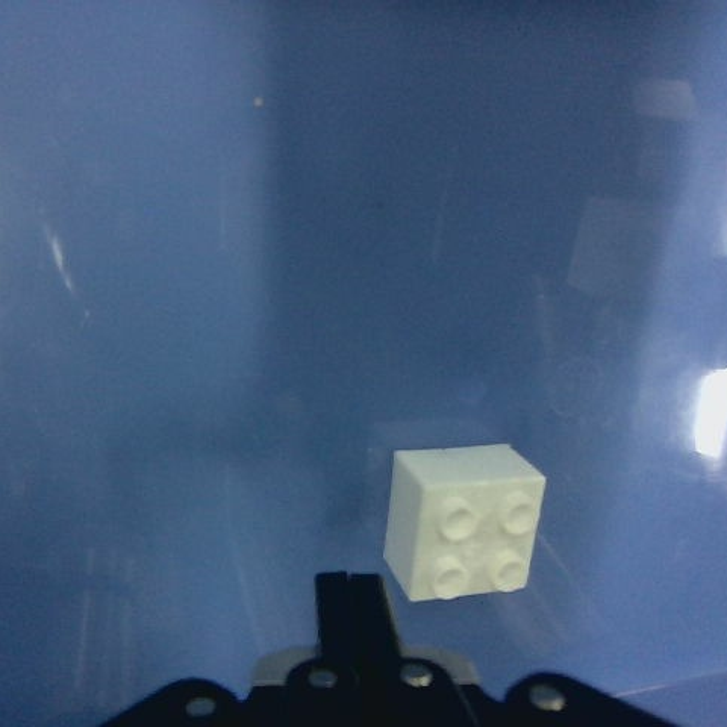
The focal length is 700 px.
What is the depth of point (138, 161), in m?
0.146
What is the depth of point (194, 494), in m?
0.172
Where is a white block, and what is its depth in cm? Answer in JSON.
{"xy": [465, 506], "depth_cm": 16.3}
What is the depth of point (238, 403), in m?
0.167
